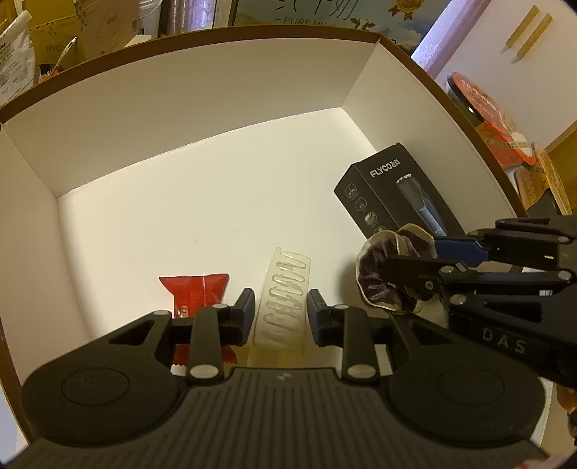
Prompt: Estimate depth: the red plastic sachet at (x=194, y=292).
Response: Approximately 0.173 m.

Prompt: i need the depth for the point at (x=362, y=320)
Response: Approximately 0.088 m.

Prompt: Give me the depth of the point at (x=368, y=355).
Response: Approximately 0.066 m.

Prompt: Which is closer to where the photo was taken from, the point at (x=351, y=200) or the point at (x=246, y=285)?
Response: The point at (x=246, y=285).

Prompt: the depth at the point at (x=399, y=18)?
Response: Approximately 0.237 m.

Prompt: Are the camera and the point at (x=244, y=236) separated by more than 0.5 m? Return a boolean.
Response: False

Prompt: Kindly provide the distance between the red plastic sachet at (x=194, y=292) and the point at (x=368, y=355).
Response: Approximately 0.137 m.

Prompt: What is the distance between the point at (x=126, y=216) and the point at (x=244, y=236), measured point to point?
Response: Approximately 0.101 m.

